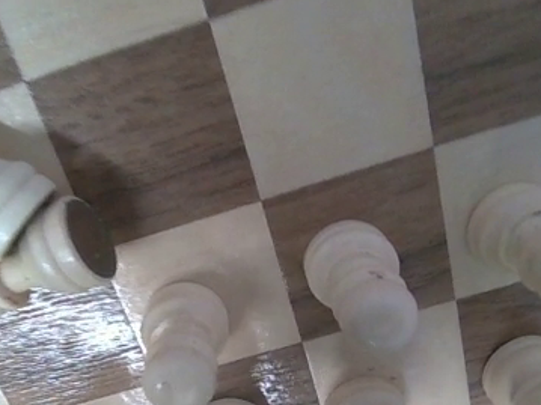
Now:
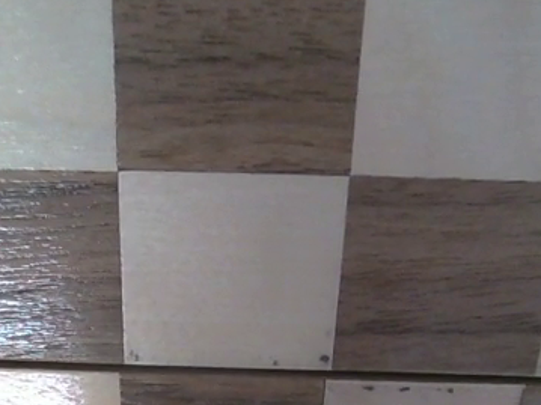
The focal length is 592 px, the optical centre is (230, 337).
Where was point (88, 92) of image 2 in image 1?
out of view
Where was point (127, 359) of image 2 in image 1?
out of view
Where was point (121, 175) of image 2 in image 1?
out of view
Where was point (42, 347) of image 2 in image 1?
out of view
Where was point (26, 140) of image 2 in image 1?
out of view
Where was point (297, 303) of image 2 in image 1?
out of view
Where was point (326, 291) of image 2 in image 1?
out of view
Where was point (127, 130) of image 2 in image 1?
out of view
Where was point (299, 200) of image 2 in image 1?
out of view
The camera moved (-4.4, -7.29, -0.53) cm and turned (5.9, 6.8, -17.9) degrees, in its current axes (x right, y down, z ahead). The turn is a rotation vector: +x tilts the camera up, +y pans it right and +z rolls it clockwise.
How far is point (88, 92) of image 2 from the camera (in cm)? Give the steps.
Match in image 1: out of view, so can't triangulate
Depth: about 7.4 cm
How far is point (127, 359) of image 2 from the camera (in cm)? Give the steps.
Match in image 1: out of view, so can't triangulate
Depth: about 8.7 cm
